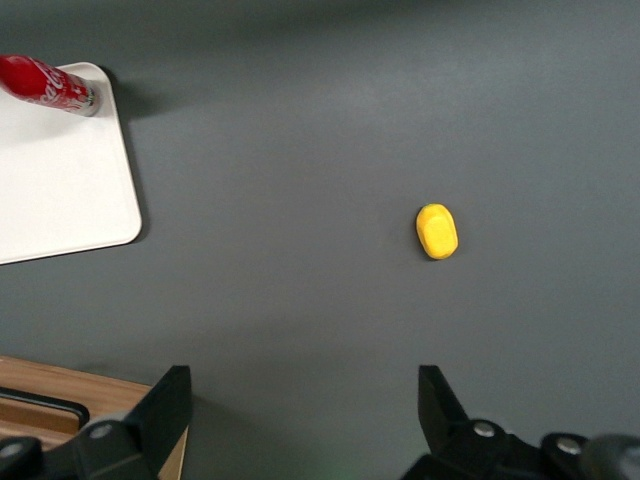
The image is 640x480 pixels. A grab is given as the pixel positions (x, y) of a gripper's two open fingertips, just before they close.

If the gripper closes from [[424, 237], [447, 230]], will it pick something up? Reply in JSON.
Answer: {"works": false, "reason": "too_narrow"}

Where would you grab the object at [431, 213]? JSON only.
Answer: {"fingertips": [[410, 236], [457, 225]]}

